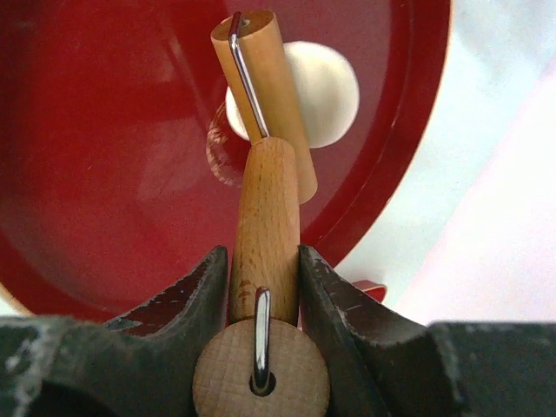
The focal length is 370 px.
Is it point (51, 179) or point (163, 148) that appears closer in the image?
point (51, 179)

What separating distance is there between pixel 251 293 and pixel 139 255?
0.130 m

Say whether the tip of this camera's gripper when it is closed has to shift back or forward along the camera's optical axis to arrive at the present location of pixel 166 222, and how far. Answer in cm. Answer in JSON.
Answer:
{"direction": "forward", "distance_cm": 7.0}

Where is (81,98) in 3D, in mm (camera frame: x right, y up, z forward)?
(-85, 47, 157)

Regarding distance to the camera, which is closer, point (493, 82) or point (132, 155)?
point (132, 155)

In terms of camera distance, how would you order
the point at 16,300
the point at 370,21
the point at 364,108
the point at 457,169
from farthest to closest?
the point at 457,169
the point at 364,108
the point at 370,21
the point at 16,300

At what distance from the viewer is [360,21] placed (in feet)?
0.783

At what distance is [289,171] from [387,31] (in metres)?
0.161

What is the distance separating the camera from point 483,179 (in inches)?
20.16

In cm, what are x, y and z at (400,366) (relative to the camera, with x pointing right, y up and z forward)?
(1.3, -1.7, 4.2)

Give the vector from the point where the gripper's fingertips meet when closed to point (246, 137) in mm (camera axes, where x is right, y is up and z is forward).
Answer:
(-12, 59, 69)

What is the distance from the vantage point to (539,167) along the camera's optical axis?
1.546 ft

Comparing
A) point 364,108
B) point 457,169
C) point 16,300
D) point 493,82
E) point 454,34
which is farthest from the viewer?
point 457,169

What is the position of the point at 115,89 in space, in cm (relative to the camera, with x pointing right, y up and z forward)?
(-7.3, 5.4, 16.4)

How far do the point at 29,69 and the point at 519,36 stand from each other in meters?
0.438

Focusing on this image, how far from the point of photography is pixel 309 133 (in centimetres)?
20.5

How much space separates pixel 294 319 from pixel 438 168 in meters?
0.360

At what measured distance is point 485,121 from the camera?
441 millimetres

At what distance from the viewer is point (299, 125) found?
0.191 metres

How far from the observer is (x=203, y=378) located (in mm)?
72

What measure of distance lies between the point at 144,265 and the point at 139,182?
0.188ft

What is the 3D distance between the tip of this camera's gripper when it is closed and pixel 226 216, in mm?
104

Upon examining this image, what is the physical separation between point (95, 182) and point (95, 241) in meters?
0.035

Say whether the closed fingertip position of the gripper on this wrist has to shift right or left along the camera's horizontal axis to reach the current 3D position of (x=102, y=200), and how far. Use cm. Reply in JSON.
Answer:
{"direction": "left", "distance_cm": 8.3}

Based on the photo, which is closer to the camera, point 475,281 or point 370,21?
point 370,21

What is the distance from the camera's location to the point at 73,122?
159 millimetres

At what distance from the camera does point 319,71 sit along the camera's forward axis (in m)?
0.188
